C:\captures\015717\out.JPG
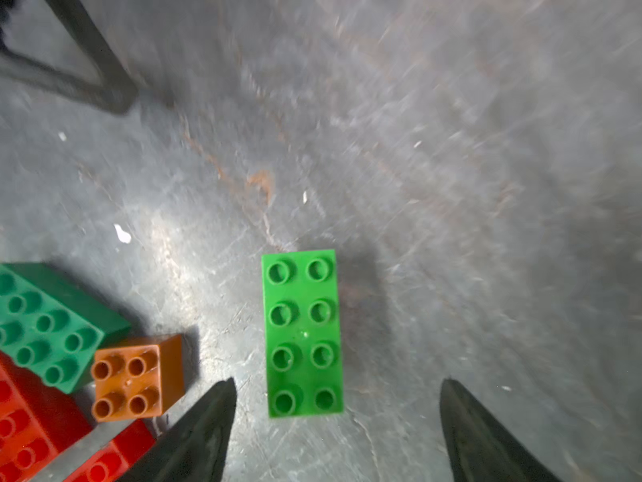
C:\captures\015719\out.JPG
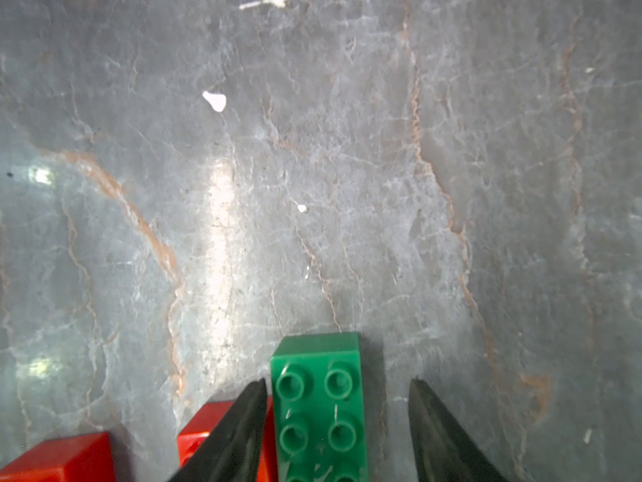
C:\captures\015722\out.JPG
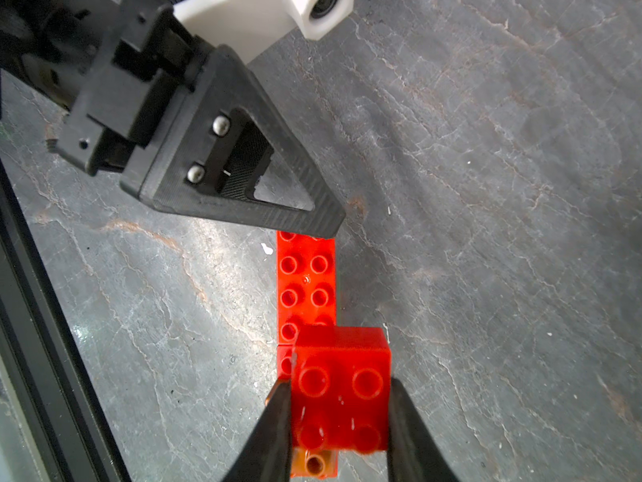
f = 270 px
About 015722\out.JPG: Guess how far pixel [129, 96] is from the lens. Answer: 0.100 m
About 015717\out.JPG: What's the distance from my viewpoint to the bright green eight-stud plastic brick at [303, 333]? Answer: 0.115 m
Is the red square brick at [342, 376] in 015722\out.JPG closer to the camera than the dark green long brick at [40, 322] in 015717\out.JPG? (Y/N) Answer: Y
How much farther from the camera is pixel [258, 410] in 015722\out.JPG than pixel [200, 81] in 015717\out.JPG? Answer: 0.060 m
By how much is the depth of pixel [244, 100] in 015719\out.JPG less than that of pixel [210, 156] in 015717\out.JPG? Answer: 0.046 m
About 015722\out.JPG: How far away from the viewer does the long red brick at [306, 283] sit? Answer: 0.144 m
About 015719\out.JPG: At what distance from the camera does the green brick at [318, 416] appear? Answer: 0.089 m
